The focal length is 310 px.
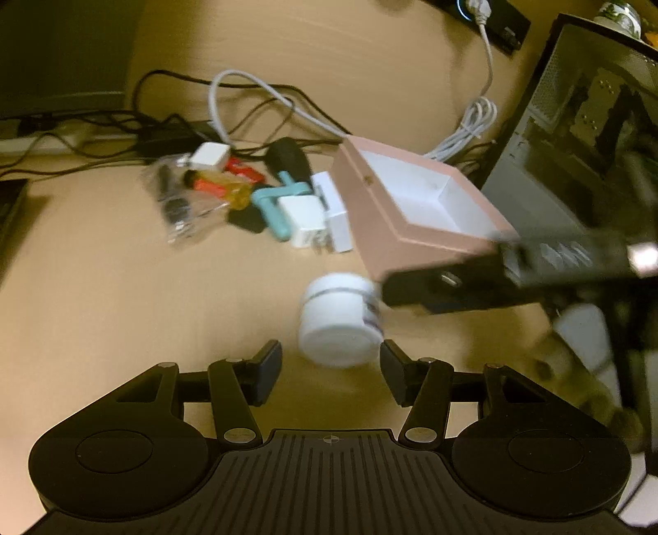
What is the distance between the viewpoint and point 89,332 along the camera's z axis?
160 mm

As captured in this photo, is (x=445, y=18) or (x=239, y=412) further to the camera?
(x=445, y=18)

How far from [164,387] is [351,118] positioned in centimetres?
45.5

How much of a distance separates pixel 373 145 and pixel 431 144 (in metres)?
0.171

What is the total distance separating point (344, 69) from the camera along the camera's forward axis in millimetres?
372

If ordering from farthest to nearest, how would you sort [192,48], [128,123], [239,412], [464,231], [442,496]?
[464,231] → [128,123] → [192,48] → [239,412] → [442,496]

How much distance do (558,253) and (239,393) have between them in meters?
0.131

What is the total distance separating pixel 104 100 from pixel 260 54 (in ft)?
0.721

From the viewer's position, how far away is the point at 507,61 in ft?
1.255

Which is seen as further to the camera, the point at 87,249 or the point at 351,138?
the point at 351,138

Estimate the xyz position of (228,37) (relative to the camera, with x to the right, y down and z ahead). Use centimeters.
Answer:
(-12.9, -30.4, 30.0)

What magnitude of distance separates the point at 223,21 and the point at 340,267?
0.349 metres

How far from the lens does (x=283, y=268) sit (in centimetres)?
26.4

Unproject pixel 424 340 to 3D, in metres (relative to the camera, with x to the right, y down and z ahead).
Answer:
(0.083, 0.060, 0.252)

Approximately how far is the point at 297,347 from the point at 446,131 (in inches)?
18.32

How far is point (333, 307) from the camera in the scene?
169 mm

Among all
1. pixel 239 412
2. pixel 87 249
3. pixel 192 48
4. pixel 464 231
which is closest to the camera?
pixel 239 412

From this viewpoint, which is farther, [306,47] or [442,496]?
[306,47]

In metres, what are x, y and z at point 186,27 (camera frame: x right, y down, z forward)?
(-0.181, -0.313, 0.272)

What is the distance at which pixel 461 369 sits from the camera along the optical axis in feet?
0.786

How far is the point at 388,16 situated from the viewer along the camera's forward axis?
0.318 metres

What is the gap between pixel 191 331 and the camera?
193mm

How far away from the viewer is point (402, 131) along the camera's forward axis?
18.31 inches
